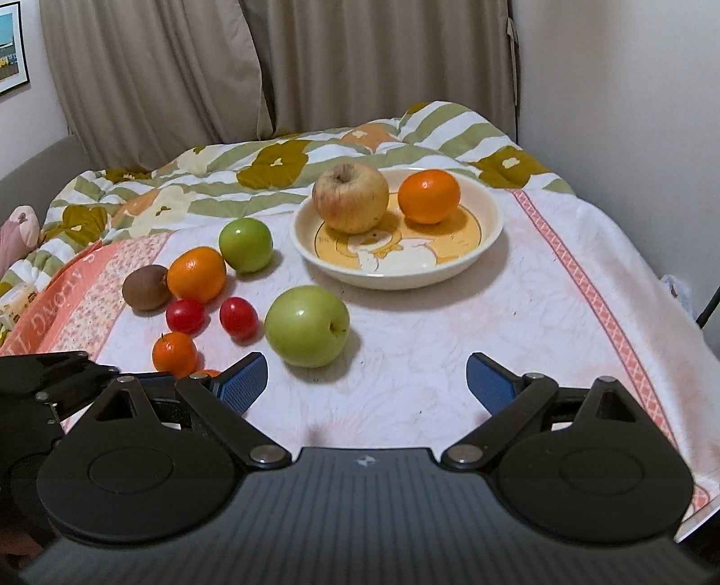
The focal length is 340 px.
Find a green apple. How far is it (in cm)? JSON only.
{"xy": [306, 321], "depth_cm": 19.6}
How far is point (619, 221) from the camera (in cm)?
73.4
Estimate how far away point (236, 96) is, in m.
1.086
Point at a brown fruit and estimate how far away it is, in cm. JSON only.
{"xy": [146, 291], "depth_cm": 27.4}
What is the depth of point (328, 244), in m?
0.323
